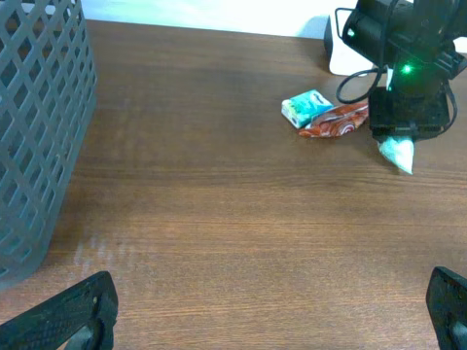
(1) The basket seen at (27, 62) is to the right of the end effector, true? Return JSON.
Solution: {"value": false}
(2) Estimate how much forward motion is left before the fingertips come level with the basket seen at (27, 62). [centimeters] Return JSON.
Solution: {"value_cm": 22.1}
